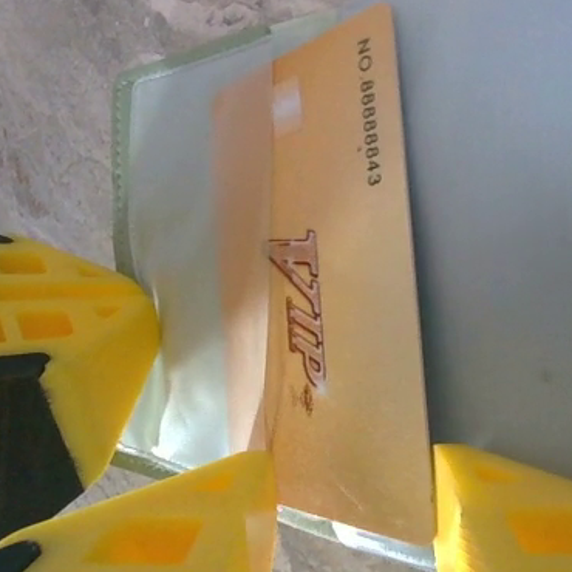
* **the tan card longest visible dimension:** 3.5 inches.
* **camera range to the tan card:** 4.2 inches.
